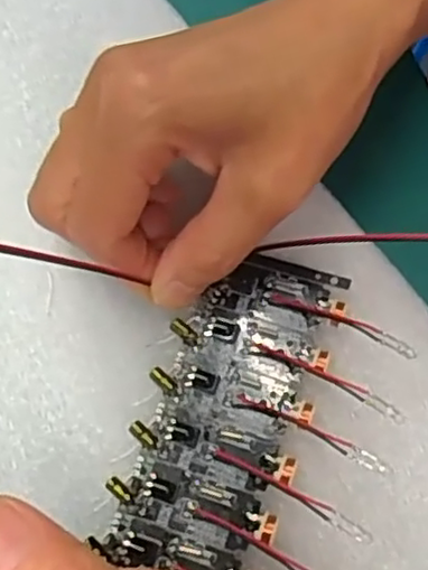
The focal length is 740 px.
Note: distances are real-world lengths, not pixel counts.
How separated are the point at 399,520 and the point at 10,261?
137 mm

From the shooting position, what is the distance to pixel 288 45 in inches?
7.20

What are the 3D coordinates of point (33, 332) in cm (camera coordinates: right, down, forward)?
(-5.3, 1.4, 22.6)

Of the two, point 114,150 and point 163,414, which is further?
point 163,414

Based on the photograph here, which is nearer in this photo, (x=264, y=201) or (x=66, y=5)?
(x=264, y=201)

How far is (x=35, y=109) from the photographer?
9.96 inches

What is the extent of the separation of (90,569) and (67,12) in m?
0.194

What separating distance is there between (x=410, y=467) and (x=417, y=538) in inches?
0.73

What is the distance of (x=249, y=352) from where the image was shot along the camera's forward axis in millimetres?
216

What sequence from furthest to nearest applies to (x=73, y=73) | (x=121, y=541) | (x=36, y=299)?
(x=73, y=73), (x=36, y=299), (x=121, y=541)

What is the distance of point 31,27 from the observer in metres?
0.263

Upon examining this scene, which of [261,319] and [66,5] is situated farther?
[66,5]

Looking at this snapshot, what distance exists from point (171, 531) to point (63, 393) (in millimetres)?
50

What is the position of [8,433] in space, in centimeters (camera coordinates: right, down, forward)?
(-5.8, 4.2, 21.6)

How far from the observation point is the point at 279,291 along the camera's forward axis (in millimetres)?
219

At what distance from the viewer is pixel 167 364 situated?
0.218 m

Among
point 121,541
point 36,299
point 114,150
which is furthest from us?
point 36,299

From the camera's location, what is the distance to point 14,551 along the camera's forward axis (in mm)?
141

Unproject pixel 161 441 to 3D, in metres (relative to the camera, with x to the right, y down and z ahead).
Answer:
(-0.014, 0.044, 0.210)

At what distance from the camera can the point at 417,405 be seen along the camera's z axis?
0.210 metres

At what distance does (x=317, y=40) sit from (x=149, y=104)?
4.6cm

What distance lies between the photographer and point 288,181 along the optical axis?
188 millimetres
